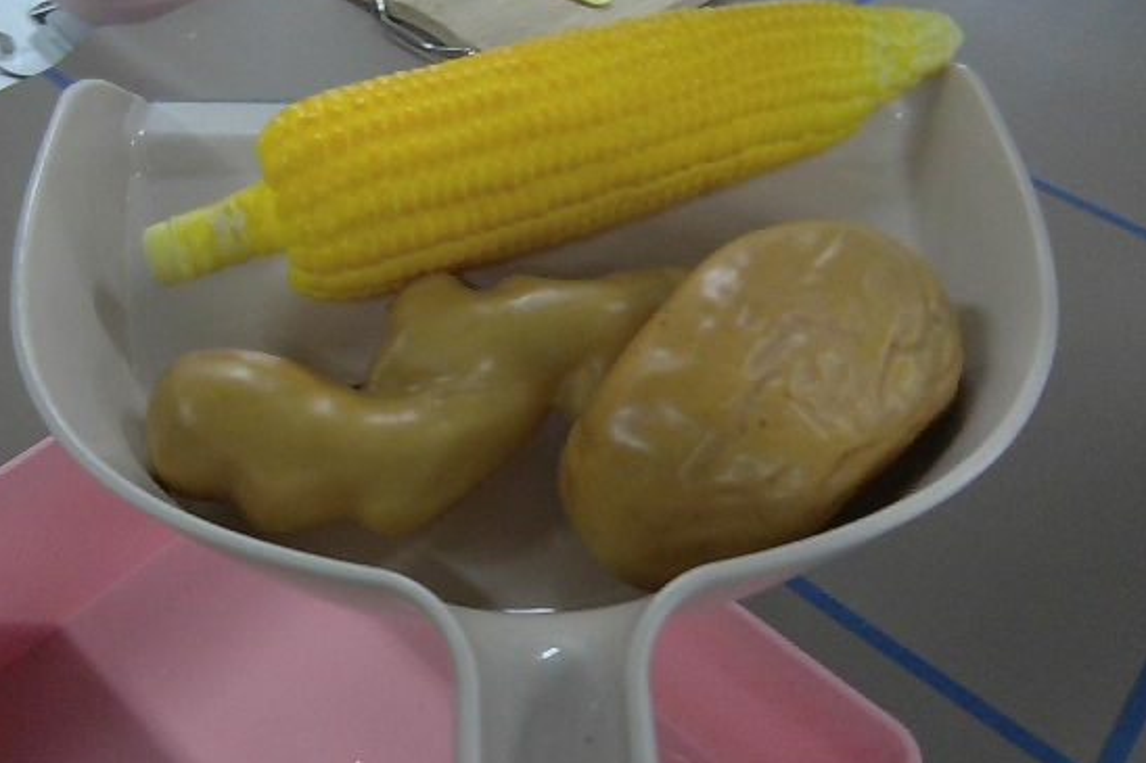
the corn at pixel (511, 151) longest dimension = 19 cm
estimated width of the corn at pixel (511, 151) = 4 cm
